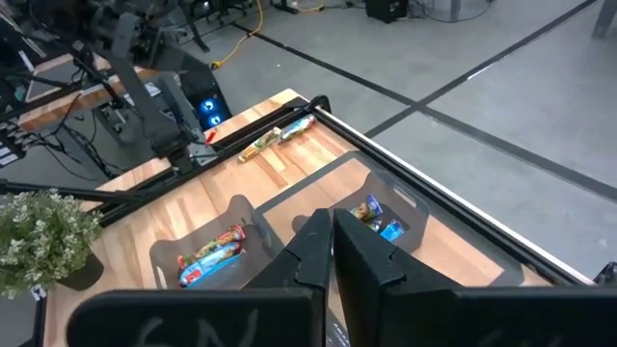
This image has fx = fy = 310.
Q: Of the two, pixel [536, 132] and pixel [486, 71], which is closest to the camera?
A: Pixel [536, 132].
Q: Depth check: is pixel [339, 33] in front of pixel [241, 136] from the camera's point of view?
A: No.
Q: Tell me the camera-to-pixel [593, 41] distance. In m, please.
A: 2.33 m.
